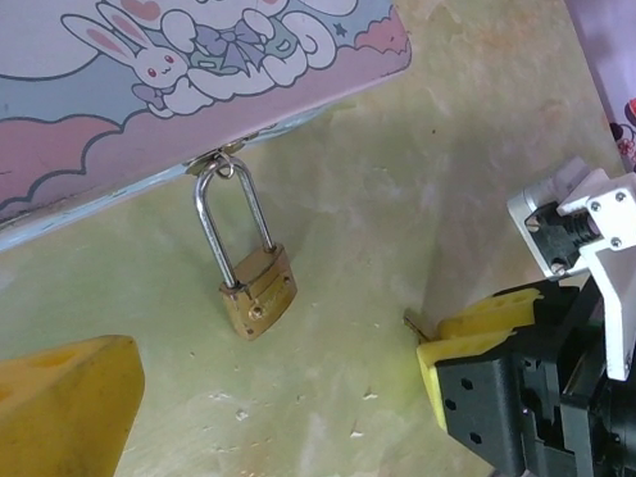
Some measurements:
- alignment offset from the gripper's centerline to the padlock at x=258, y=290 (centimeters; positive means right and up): (-5.0, -5.8)
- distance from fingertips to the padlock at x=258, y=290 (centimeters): 10.6
